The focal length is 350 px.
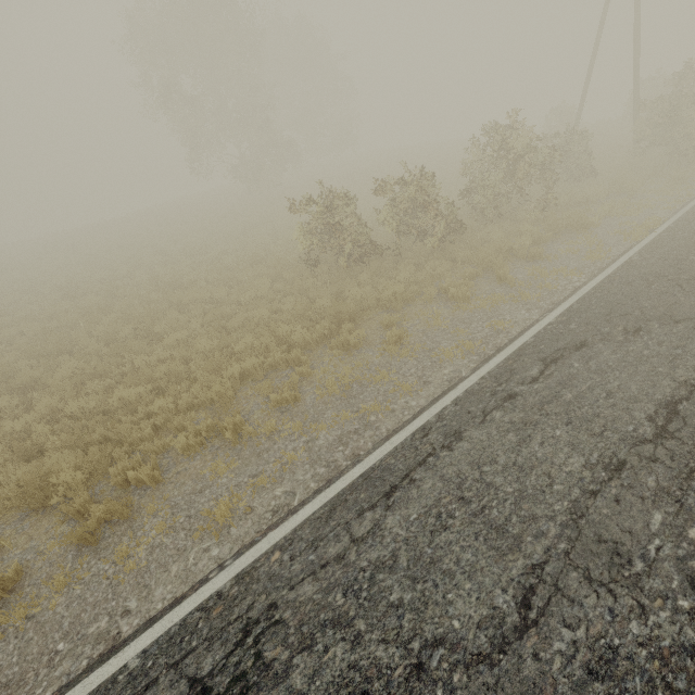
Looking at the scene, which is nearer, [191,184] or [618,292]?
[618,292]

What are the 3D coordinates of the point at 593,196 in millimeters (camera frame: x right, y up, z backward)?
(9511, 5858, -13438)

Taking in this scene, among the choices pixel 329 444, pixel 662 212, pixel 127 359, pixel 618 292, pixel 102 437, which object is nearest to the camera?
pixel 329 444

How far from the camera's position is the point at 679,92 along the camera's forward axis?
47.4 ft

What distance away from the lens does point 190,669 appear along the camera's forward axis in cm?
338

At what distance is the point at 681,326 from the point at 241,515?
798 cm

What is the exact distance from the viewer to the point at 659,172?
14.5 m

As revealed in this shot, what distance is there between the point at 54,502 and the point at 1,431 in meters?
3.78

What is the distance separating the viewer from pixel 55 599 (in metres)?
4.41

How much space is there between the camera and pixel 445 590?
349 cm

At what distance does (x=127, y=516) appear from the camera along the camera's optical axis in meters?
5.17

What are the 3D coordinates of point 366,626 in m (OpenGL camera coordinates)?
(0.18, -2.71, -3.38)

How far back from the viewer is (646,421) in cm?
464

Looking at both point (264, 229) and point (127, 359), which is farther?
point (264, 229)

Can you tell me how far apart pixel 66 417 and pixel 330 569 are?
7.31 m

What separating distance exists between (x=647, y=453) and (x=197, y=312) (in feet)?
36.9

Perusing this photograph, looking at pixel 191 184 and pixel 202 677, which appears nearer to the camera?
pixel 202 677

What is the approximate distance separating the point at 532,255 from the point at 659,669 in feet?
30.8

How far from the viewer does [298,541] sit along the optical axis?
14.0 feet

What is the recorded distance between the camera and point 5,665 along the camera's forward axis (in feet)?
12.8

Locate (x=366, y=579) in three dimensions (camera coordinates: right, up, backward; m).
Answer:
(0.20, -2.49, -3.73)

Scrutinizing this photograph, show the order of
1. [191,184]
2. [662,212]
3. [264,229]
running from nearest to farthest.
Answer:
[662,212], [264,229], [191,184]
